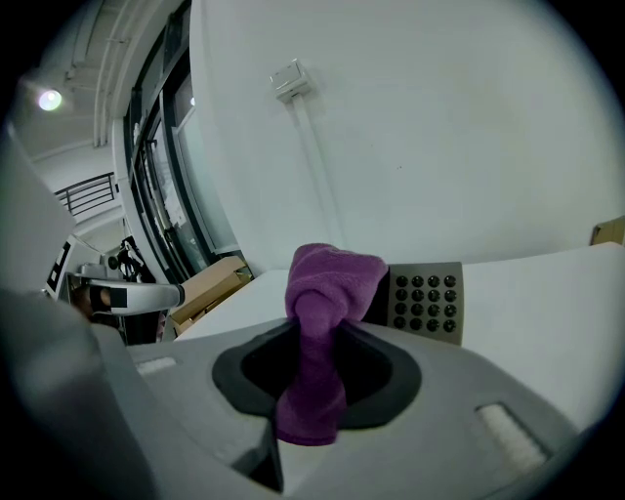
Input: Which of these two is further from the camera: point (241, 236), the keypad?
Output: point (241, 236)
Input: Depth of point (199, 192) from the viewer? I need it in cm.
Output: 106.3 cm
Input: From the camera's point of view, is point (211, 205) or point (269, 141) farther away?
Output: point (211, 205)
